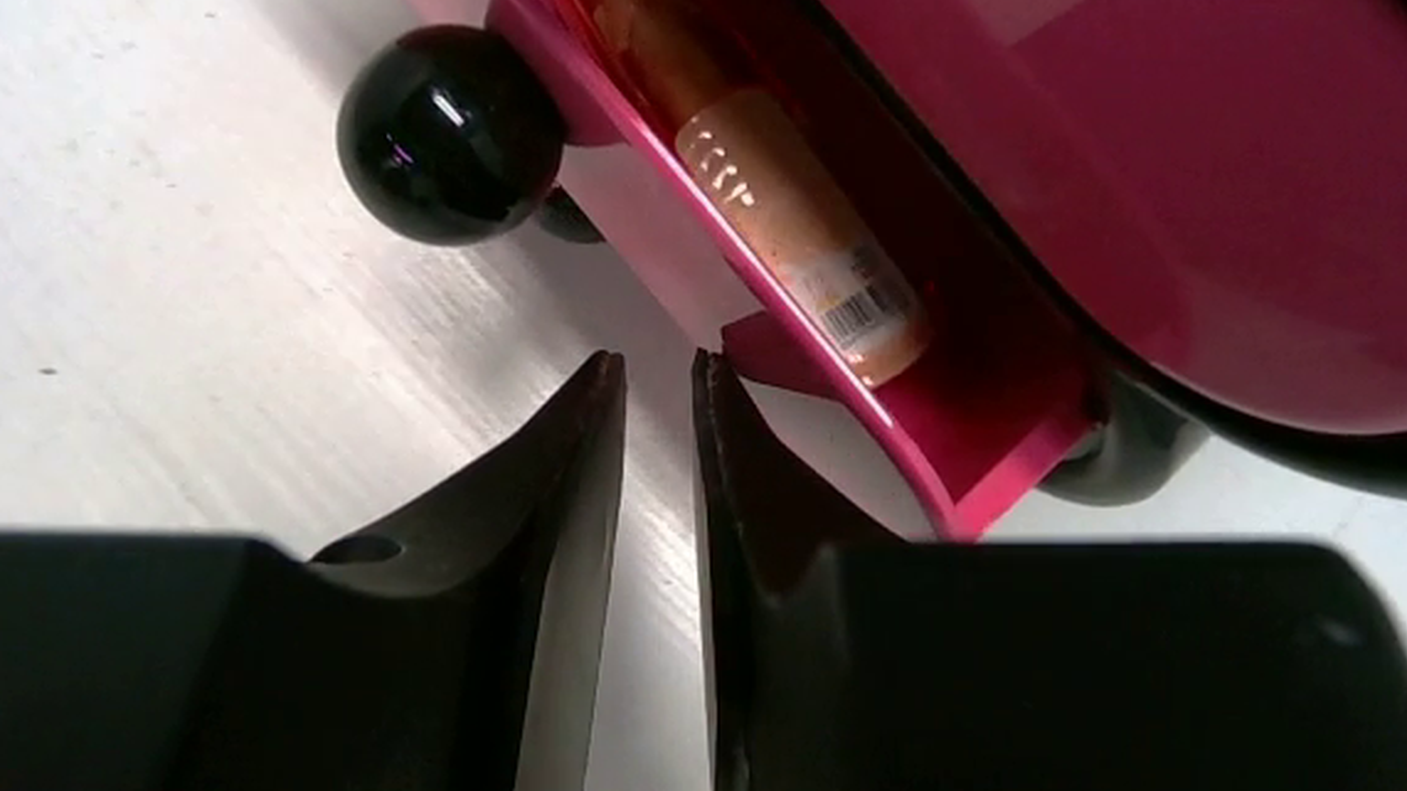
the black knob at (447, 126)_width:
29 millimetres
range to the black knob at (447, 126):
126 millimetres
